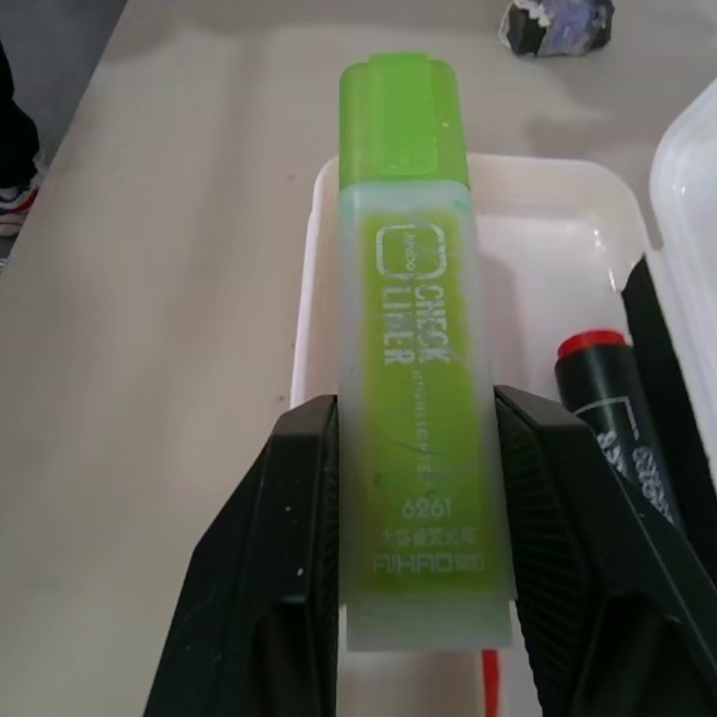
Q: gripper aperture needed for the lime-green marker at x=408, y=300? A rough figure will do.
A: 2 cm
